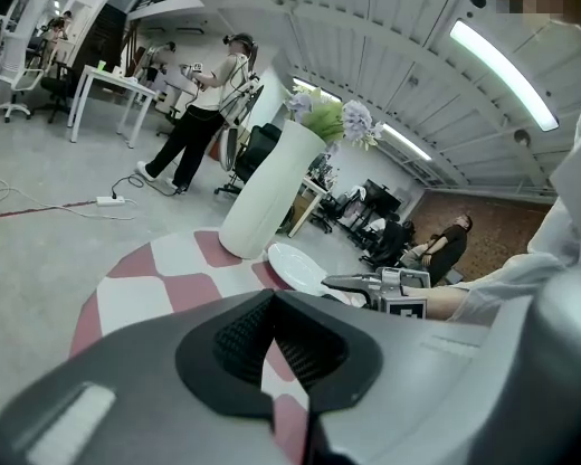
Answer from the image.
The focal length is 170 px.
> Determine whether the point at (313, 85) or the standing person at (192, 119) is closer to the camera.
standing person at (192, 119)
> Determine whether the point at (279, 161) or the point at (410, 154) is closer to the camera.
point at (279, 161)
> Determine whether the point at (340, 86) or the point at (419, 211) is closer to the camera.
point at (340, 86)
